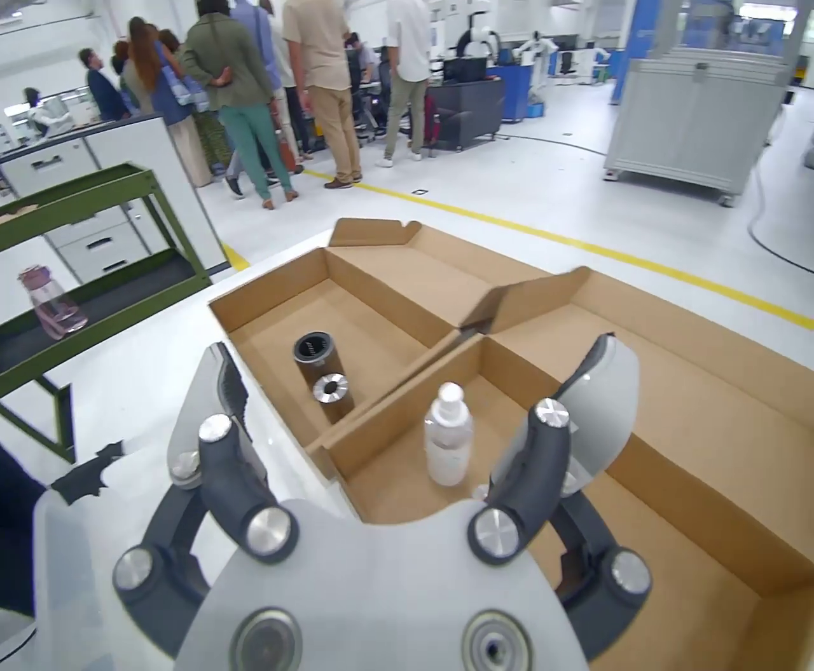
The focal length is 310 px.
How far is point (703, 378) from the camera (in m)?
0.329
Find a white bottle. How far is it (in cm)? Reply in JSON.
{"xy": [448, 422], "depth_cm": 22.5}
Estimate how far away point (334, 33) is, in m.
2.158
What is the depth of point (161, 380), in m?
0.453
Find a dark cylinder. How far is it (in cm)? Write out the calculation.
Position in the image: (315, 350)
Opposite edges: (298, 366), (335, 349)
Apparent span = sqrt((335 - 298)**2 + (366 - 349)**2) = 41 px
Physical span ~ 4.6 cm
Depth = focal length * physical span / apparent span = 310 * 4.6 / 41 = 34.8 cm
